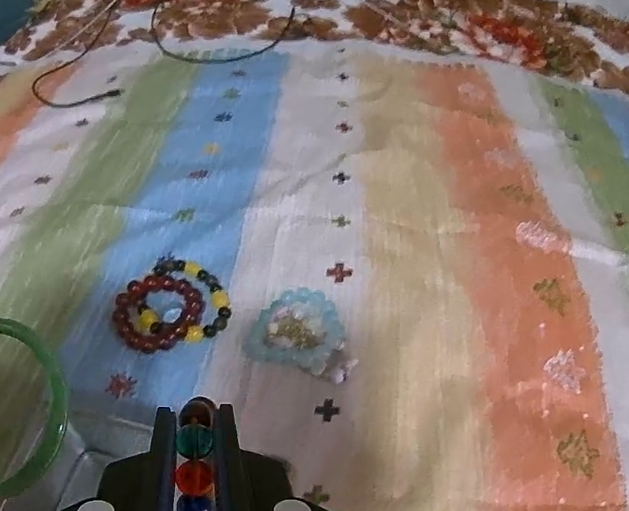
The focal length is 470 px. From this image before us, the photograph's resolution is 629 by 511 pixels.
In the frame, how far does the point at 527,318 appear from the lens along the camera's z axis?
346 millimetres

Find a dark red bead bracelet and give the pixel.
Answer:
[160,314]

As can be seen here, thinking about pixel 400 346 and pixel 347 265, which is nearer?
pixel 400 346

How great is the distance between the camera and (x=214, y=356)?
0.31 meters

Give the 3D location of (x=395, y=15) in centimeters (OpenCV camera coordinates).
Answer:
(16.3, -42.3, 75.0)

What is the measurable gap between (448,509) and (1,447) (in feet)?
0.97

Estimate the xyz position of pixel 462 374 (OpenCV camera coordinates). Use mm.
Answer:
(107, 79, 311)

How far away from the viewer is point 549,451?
273 mm

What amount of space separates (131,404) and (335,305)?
0.532ft

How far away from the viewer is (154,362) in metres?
0.31

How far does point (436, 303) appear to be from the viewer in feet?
1.15

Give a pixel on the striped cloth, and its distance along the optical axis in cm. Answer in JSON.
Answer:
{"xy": [468, 271], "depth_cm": 37.4}

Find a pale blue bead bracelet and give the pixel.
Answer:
[297, 337]

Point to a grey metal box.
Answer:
[119,446]

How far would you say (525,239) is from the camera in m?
0.40

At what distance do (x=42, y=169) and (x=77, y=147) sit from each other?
50mm

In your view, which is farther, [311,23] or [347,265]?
[311,23]

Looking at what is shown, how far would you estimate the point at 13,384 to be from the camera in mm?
278

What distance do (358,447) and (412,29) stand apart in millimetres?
697

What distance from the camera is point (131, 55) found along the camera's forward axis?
675 millimetres

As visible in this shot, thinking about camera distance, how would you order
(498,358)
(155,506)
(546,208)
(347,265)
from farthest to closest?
(546,208) → (347,265) → (498,358) → (155,506)
